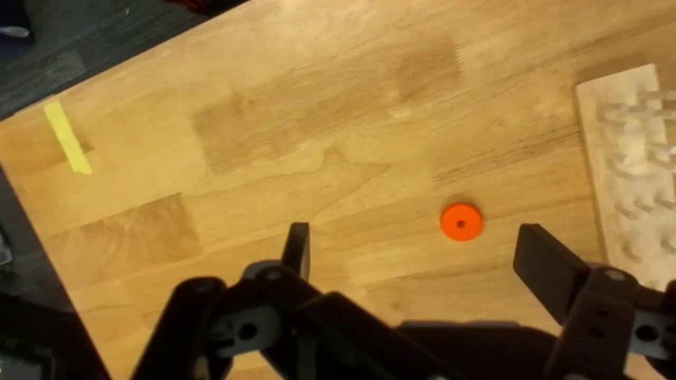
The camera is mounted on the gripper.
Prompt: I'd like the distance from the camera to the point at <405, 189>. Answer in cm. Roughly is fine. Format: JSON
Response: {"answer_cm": 37}

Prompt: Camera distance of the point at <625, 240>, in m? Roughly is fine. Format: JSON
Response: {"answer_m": 0.33}

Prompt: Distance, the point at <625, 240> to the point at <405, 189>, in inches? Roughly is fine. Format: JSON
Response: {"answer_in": 7}

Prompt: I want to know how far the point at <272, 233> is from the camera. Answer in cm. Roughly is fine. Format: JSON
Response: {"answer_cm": 42}

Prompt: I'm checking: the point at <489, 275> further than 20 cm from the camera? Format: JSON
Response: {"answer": true}

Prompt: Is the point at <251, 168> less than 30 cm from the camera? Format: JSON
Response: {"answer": false}

